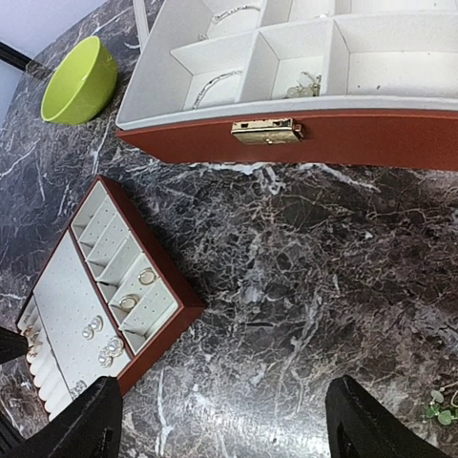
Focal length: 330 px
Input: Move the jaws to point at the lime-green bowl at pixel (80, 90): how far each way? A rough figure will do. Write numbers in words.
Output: Left fifteen centimetres / up nine centimetres.
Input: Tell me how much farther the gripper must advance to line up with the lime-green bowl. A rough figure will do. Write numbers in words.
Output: Twenty-six centimetres.
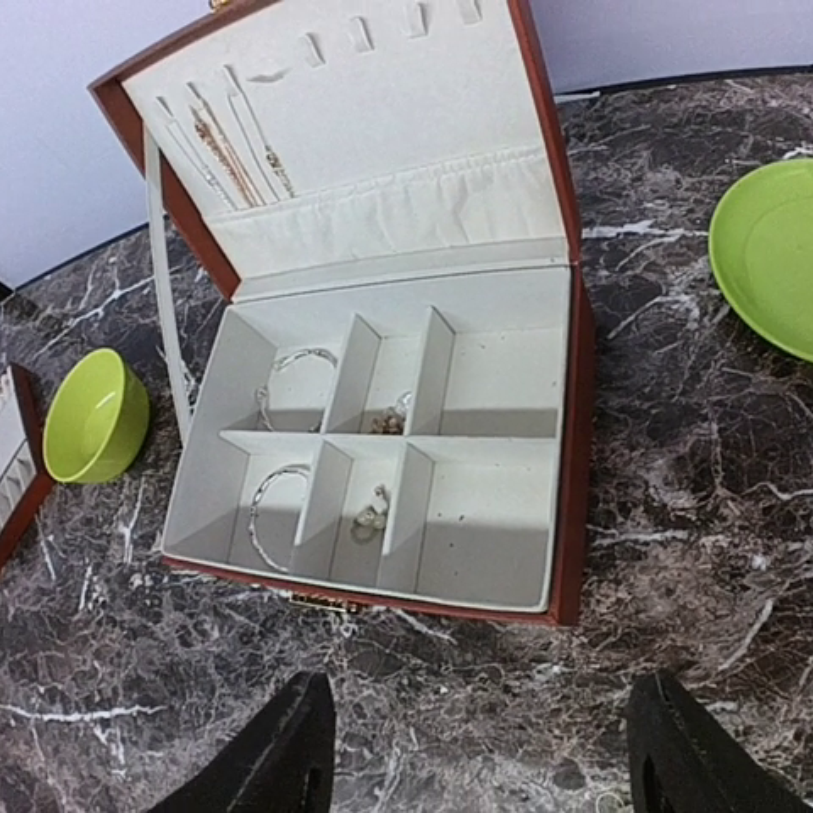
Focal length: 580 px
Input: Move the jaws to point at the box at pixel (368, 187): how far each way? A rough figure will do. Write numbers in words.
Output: Left six centimetres / up seven centimetres.
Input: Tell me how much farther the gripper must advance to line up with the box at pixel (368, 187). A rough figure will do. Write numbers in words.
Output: Twenty-five centimetres.
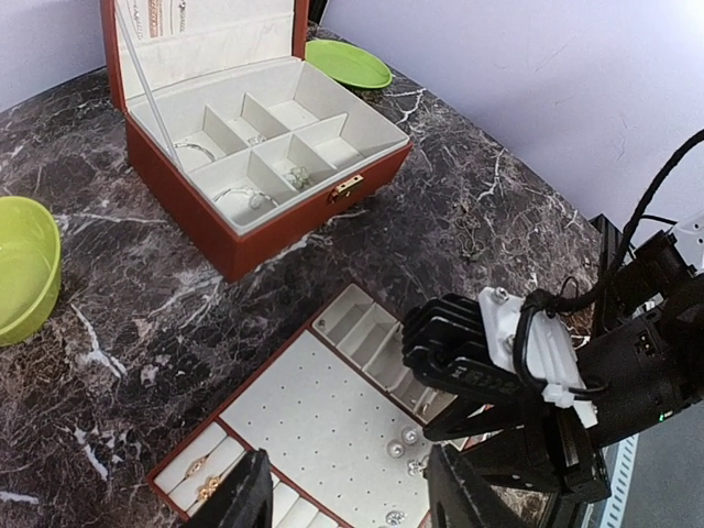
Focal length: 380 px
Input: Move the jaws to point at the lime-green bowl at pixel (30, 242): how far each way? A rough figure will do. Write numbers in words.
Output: Left twenty-four centimetres / up one centimetre.
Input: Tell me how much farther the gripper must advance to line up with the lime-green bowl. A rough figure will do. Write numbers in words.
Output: Fourteen centimetres.
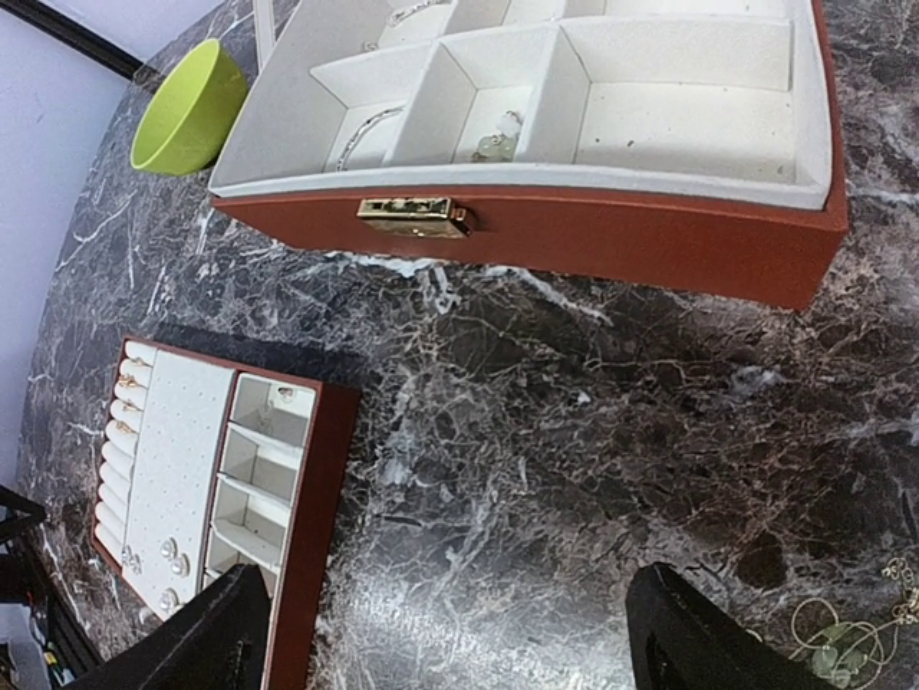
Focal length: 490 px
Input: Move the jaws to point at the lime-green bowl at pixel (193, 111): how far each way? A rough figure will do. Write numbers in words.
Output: Left seventeen centimetres / up eleven centimetres.
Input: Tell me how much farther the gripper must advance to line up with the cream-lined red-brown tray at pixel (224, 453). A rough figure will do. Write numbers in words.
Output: Ten centimetres.
